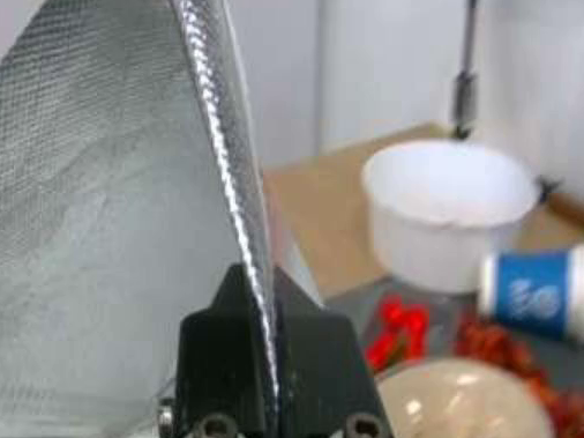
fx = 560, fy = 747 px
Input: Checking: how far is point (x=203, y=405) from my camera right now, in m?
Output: 0.097 meters
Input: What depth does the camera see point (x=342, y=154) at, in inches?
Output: 43.4 inches
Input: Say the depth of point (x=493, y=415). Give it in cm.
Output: 53.5 centimeters
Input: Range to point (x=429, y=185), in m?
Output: 0.893 meters
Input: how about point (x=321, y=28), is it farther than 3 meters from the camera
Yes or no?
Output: no
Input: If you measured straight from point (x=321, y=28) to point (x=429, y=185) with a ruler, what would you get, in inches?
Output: 27.3 inches
